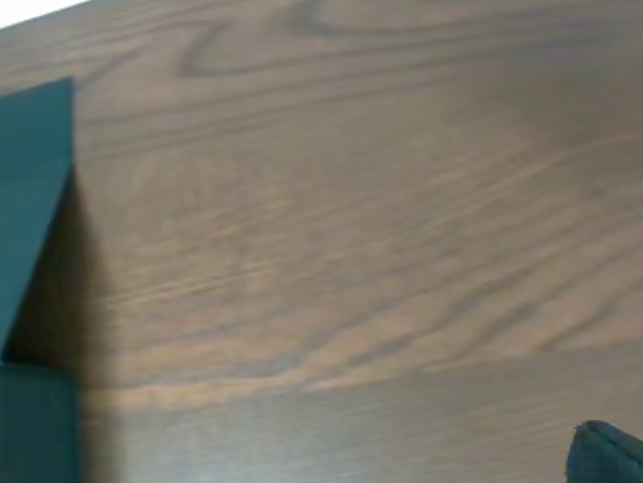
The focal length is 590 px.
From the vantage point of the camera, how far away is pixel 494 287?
0.37 meters

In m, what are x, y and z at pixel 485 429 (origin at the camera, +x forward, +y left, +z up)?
(0.344, -0.094, -0.109)

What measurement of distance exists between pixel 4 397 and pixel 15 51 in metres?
0.32

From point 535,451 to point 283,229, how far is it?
204mm

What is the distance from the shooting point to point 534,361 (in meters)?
0.35

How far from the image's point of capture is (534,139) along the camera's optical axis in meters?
0.39

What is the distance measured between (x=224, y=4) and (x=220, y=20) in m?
0.01

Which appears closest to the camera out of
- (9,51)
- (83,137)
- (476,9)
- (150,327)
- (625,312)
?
(625,312)

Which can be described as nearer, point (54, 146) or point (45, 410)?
point (45, 410)

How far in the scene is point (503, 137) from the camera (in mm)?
392

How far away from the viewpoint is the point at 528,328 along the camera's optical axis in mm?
356

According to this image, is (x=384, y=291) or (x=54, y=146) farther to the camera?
(x=54, y=146)

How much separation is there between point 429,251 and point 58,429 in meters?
0.27

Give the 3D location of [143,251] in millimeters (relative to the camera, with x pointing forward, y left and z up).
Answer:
(415, 129, -7)

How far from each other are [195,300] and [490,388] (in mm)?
197

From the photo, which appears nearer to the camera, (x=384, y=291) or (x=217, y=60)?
(x=384, y=291)

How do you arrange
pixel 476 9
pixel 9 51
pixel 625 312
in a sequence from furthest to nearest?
pixel 9 51, pixel 476 9, pixel 625 312

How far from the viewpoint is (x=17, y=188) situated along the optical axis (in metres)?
0.43

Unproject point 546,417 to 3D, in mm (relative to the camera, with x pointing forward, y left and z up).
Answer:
(341, -128, -100)

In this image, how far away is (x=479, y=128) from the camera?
397 mm

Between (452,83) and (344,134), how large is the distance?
80 mm

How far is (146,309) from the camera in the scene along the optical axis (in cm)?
40.1

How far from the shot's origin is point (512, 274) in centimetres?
36.7
